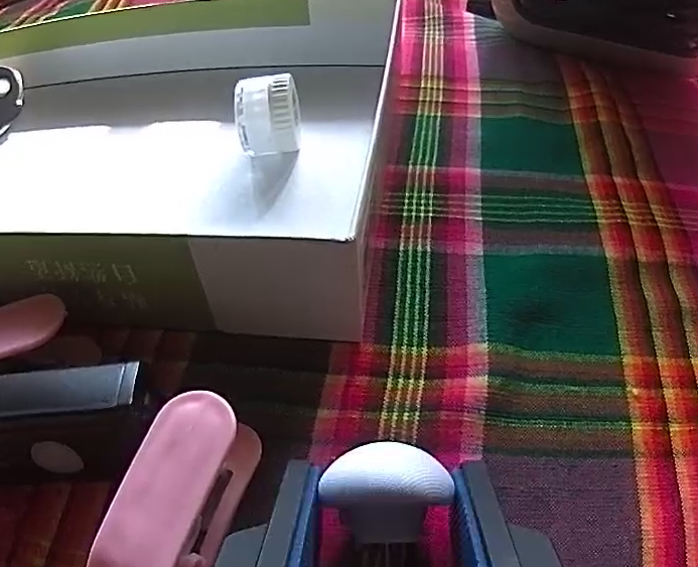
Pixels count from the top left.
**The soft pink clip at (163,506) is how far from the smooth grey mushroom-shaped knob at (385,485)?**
4.2cm

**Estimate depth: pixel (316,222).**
18.7cm

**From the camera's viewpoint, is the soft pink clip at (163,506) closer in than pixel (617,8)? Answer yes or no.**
Yes

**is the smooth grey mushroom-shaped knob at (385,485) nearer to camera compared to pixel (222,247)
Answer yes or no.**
Yes

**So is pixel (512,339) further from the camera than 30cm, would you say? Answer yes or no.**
No

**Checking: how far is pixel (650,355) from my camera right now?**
14.9cm

